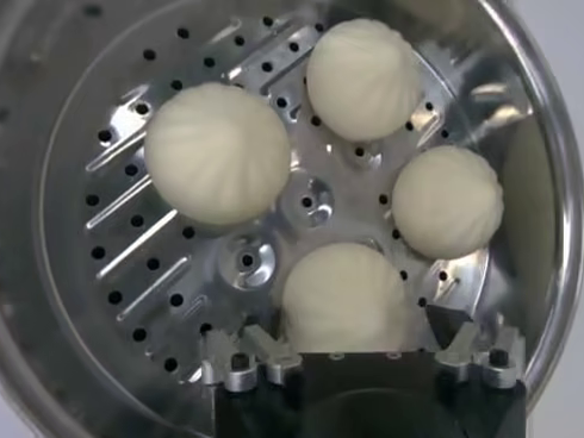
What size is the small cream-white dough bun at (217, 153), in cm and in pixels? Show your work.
True size ≈ 6.7 cm
Edge pixels: (152, 121), (282, 186)
Size in pixels = √((282 - 152)² + (186 - 121)²) = 145 px
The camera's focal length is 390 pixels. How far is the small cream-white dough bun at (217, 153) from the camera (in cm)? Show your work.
Distance = focal length · true size / size in pixels = 390 · 6.7 / 145 = 18.0 cm
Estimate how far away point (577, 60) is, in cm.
43.0
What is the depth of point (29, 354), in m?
0.14
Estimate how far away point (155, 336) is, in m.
0.21
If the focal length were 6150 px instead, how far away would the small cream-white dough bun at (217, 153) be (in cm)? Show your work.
Distance = focal length · true size / size in pixels = 6150 · 6.7 / 145 = 284.2 cm
